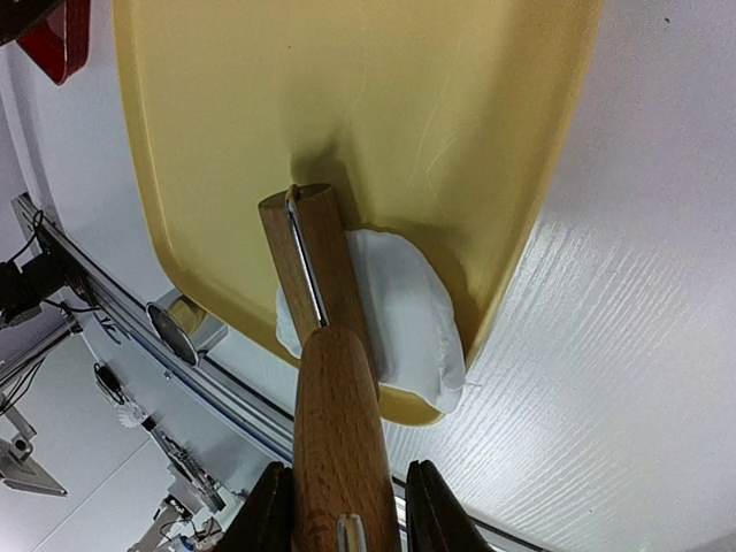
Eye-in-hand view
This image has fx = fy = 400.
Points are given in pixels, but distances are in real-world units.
Prompt: how far away is pixel <436, 450> from pixel <40, 99>
Response: ~0.485 m

Prompt: From where this photo was taken, how far away is pixel <474, 461>?
Response: ~0.211 m

Prompt: How far does pixel <493, 334> lie from the point of view of this shot?
Response: ~0.153 m

Prompt: depth of pixel <436, 450>
Response: ~0.225 m

Prompt: If you stretched a string from pixel <543, 380> straight to pixel <474, 461>, how long would it be?
Response: ~0.090 m

Prompt: What is the direct line distance between pixel <493, 334> and pixel <230, 487>?
Response: ~0.755 m

